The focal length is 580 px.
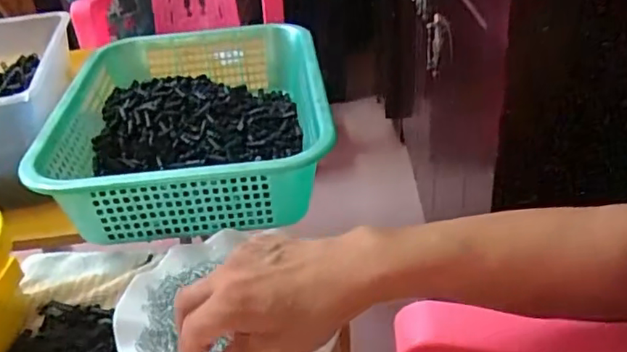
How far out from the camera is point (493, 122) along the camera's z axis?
1.325 metres

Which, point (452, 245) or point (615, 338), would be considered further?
point (615, 338)

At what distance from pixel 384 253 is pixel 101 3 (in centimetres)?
134.1

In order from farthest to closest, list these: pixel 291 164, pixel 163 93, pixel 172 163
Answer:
pixel 163 93 > pixel 172 163 > pixel 291 164

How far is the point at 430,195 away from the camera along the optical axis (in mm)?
1459

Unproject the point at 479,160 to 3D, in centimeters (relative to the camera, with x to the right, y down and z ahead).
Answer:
(40.1, -3.8, 140.3)

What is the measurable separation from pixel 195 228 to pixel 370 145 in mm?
1307

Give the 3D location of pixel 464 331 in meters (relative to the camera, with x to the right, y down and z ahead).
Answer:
(0.119, 0.123, 0.457)

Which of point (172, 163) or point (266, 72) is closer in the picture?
point (172, 163)

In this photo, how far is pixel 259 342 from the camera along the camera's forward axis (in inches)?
14.90

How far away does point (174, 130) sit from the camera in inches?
27.44

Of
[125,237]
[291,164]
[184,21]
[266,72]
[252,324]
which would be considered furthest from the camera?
[184,21]

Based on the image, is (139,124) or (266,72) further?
(266,72)

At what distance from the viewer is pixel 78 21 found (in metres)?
1.436

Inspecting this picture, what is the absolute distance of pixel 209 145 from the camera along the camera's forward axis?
2.227 ft

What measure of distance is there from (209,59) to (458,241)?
56.1 centimetres

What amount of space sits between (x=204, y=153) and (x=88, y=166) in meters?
0.130

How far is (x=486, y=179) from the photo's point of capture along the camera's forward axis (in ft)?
4.690

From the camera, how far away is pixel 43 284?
540 mm

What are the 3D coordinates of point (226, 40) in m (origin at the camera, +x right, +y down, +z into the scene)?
(-0.127, -0.196, 0.840)

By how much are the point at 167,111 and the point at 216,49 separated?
0.548 ft

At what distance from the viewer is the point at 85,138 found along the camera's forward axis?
0.660m

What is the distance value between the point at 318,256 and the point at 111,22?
1.575 meters
